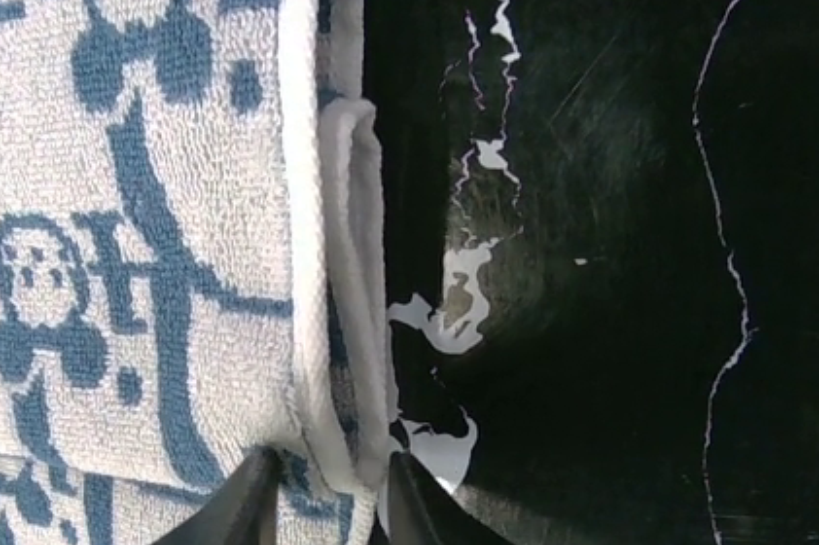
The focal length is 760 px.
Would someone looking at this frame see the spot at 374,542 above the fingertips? no
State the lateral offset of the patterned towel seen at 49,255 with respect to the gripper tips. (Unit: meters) left 0.057 meters
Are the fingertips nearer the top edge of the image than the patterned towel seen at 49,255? no
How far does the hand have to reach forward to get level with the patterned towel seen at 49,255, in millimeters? 36 millimeters
